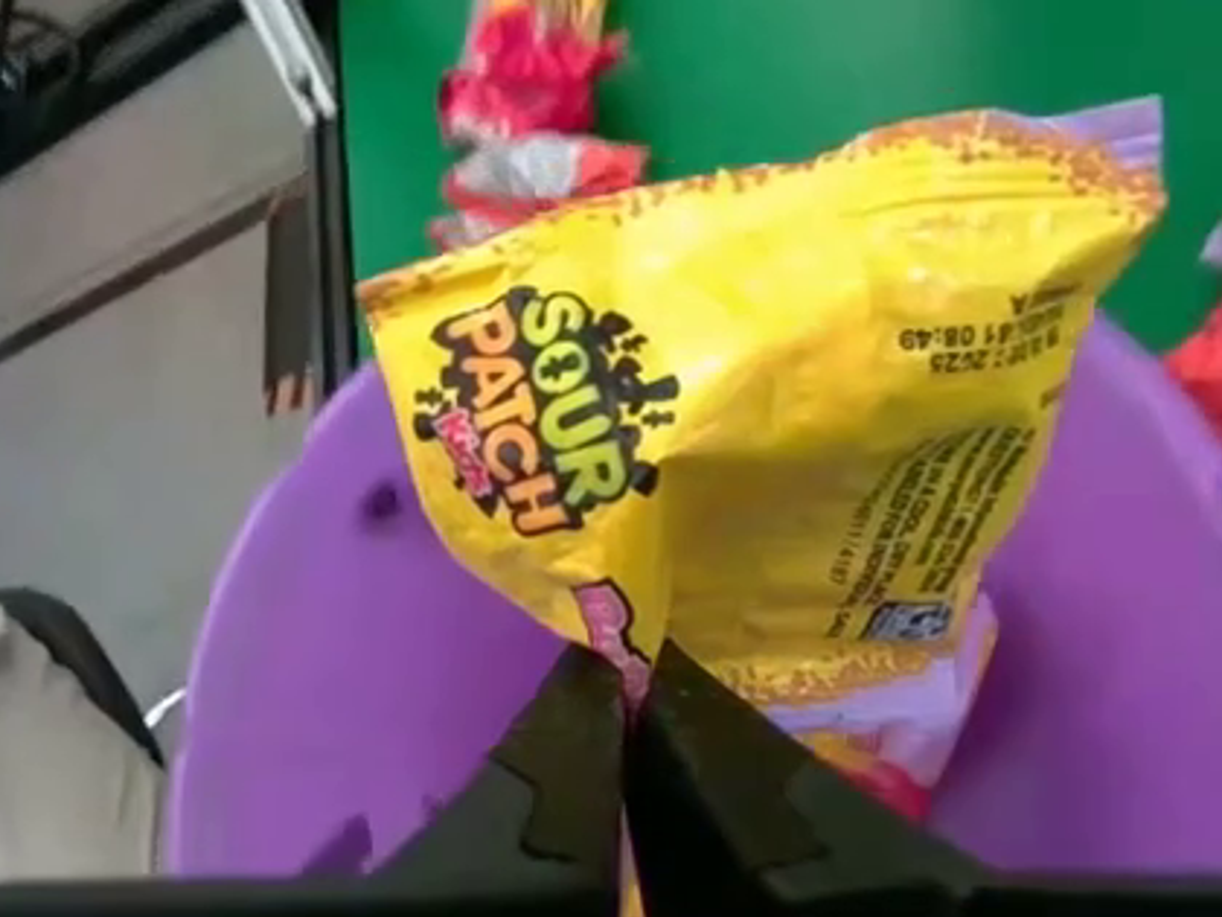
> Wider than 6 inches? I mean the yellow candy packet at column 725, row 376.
No
